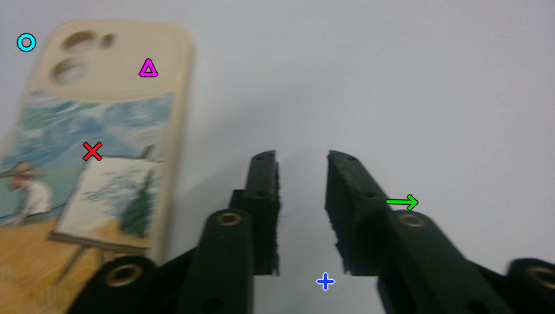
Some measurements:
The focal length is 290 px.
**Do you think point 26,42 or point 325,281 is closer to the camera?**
point 325,281

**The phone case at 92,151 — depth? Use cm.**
13.4 cm

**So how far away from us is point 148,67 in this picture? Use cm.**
15.8 cm

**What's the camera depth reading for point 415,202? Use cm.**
15.1 cm

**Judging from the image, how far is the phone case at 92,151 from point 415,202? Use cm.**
16.4 cm

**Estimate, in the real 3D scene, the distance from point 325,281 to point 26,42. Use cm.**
22.3 cm

